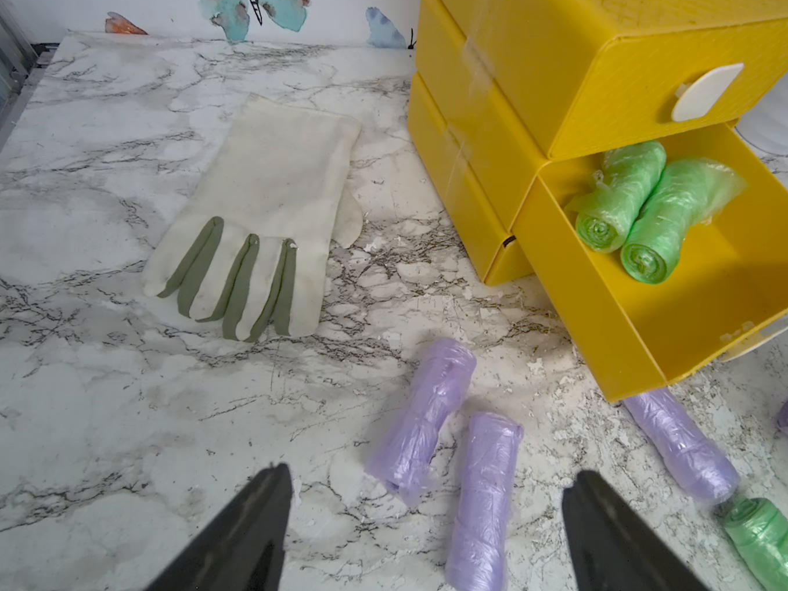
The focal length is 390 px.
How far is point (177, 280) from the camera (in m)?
0.320
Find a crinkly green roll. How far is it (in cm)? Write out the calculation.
Position in the image: (633, 165)
Edge pixels: (596, 178), (642, 205)
Size in the image = sqrt((642 - 596)**2 + (205 - 178)**2) = 53 px
Actual size ~ 3.9 cm
Distance from the camera = focal length * actual size / size in the image = 390 * 3.9 / 53 = 28.7 cm
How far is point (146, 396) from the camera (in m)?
0.285
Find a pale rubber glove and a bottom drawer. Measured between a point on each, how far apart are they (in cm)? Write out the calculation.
Pale rubber glove: pixel (241, 252), depth ~ 33.8 cm
Bottom drawer: pixel (493, 250), depth ~ 32.1 cm
Gap in the image plane ~ 21.5 cm
Depth gap = 33.8 - 32.1 = 1.7 cm
Total distance = sqrt(gap in the image plane**2 + depth gap**2) = sqrt(21.5**2 + 1.7**2) = 21.6 cm
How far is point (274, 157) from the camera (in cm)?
40.5
